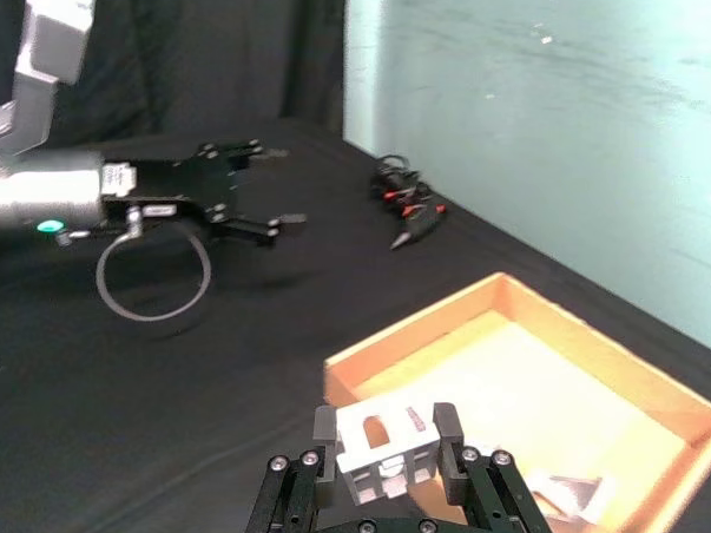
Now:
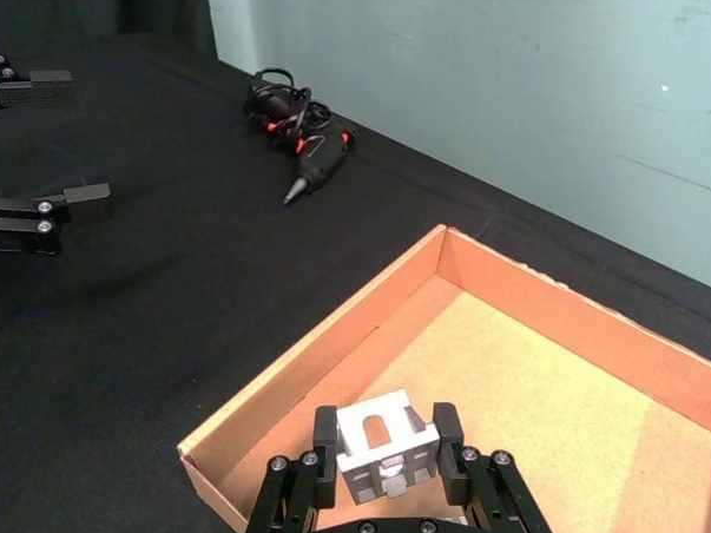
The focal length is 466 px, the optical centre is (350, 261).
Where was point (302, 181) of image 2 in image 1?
[406, 234]
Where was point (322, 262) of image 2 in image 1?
[413, 289]
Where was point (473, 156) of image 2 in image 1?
[547, 238]
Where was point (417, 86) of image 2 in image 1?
[505, 176]
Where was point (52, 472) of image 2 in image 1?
[246, 373]
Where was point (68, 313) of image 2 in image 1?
[253, 293]
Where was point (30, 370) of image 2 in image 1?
[232, 320]
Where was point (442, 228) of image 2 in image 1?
[499, 275]
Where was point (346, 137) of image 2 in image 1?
[440, 209]
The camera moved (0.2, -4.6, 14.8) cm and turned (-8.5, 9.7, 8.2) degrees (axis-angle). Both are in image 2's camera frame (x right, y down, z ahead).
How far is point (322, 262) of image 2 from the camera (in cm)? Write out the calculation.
Same point in image 1: (413, 289)
Lens distortion: small
Corrected for the turn = (413, 289) rotated by (8.5, -9.7, -8.2) degrees = (332, 216)
Shift in y = 216 − 262 = -46 px
Pixels from centre = 216 − 261 = -45 px
Depth = (focal length × move down − pixels from centre × move ahead) / shift = (466 × (-4.6) − (-45) × 14.8) / (-46) = (-2143.6 − (-666)) / (-46) = -1477.6 / (-46) = 32.1 cm
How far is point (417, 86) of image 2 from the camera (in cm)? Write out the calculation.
Same point in image 1: (505, 176)
Lens distortion: small
Corrected for the turn = (505, 176) rotated by (8.5, -9.7, -8.2) degrees = (407, 91)
Shift in x = 407 − 417 = -10 px
Pixels from centre = 407 − 350 = 57 px
Depth = (focal length × move right − pixels from centre × move ahead) / shift = (466 × 0.2 − 57 × 14.8) / (-10) = (93.2 − 843.6) / (-10) = -750.4 / (-10) = 75.0 cm
